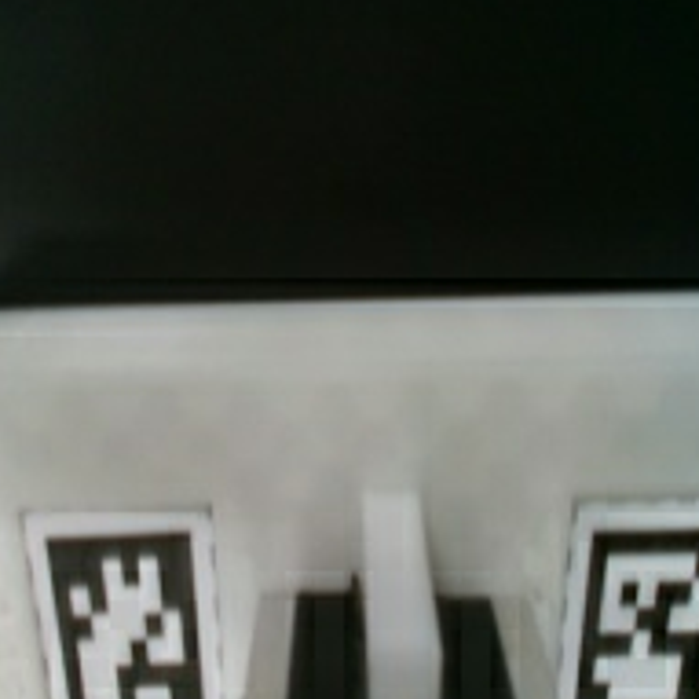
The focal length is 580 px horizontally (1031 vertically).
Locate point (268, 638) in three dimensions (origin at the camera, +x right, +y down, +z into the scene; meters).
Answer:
(-0.009, 0.019, 0.068)

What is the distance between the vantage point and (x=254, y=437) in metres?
0.07

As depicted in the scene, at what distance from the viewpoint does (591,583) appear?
7.1cm

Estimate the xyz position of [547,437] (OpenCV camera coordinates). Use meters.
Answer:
(0.023, 0.006, 0.068)

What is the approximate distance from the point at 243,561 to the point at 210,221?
0.03 m

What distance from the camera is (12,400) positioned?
66 millimetres

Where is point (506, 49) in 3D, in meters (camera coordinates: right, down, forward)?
(0.021, -0.023, 0.077)

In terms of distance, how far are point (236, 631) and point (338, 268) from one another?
3.2cm

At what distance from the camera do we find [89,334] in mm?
68

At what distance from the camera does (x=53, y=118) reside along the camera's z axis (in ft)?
0.26

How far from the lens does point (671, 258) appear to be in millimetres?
83

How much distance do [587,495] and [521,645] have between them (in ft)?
0.04

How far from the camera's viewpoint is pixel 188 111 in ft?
0.26

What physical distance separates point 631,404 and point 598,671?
0.067ft

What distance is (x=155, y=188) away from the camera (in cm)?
8.2

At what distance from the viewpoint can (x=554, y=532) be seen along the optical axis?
0.07 meters
